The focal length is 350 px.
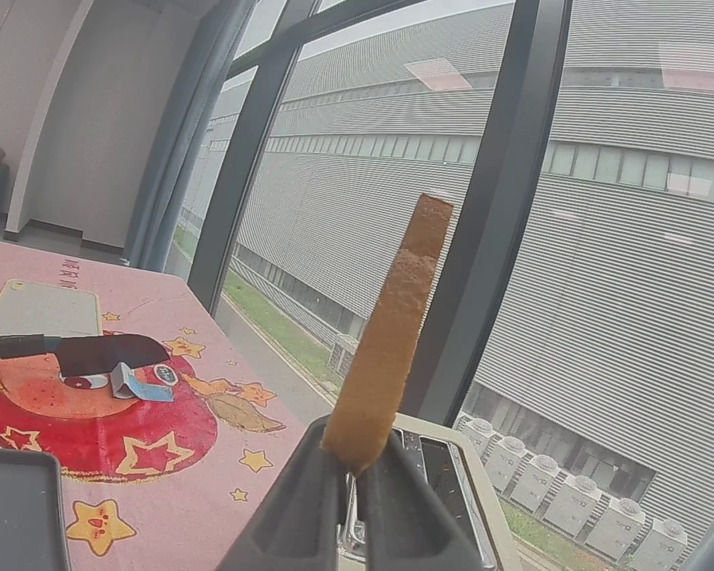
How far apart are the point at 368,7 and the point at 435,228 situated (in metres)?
1.58

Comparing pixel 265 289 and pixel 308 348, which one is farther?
pixel 265 289

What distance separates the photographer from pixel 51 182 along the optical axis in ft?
8.75

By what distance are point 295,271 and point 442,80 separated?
85.2 centimetres

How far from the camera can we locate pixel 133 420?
0.39 meters

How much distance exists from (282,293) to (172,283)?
495 millimetres

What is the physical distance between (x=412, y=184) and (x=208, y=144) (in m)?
1.83

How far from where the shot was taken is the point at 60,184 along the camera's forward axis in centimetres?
272.4

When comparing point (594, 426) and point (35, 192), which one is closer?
point (594, 426)

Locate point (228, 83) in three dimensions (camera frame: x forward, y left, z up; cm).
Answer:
(218.2, 94.8, 145.8)

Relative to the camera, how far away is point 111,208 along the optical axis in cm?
307.5

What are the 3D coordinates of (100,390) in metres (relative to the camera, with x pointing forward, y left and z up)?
(0.404, 0.347, -0.153)

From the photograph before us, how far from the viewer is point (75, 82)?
2478 millimetres

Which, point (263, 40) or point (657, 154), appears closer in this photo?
point (657, 154)

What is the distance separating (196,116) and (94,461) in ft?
7.69

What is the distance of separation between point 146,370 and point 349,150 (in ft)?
3.24

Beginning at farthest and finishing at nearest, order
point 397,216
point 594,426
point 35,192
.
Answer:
1. point 35,192
2. point 397,216
3. point 594,426

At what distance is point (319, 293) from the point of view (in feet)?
3.94

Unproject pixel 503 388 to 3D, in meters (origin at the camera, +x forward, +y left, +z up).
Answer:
(0.680, -0.299, -0.217)

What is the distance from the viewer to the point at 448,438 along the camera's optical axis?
30.2 cm

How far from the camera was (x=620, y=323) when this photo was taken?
0.53 meters

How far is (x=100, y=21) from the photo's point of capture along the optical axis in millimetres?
2398

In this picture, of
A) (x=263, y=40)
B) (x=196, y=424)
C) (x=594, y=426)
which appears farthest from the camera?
(x=263, y=40)
